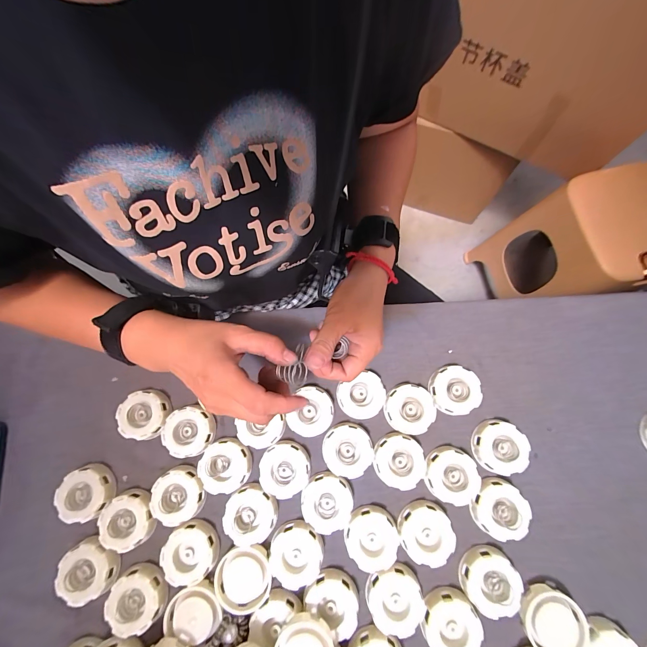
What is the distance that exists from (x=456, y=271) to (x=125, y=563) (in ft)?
3.970

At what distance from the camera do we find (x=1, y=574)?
1.182ft

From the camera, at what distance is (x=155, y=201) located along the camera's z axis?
19.4cm

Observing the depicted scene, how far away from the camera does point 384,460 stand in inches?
14.33

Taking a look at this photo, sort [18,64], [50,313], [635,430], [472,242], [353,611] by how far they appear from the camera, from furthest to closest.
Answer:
[472,242] > [635,430] > [353,611] > [50,313] > [18,64]

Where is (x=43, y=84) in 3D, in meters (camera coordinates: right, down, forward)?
(-0.136, -0.116, 0.142)

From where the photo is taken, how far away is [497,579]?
1.089 ft

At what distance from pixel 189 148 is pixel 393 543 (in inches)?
16.93

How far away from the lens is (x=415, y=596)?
329 millimetres

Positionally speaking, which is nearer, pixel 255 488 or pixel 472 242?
pixel 255 488

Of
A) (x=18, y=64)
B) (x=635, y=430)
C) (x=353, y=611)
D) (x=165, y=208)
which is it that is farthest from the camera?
(x=635, y=430)

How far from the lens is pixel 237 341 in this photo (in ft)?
0.807

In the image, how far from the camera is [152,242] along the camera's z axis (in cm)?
20.6

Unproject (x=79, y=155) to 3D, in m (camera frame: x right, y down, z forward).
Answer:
(-0.137, -0.095, 0.164)

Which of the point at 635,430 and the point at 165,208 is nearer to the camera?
the point at 165,208

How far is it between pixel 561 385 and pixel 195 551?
1.653 ft

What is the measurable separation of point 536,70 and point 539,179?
0.629 m

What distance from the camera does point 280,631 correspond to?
0.319 metres

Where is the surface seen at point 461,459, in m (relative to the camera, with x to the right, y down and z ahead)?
(0.170, 0.167, 0.359)

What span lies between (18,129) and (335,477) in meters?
0.398

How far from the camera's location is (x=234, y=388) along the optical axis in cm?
21.7

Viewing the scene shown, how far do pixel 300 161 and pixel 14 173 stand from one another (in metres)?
0.166
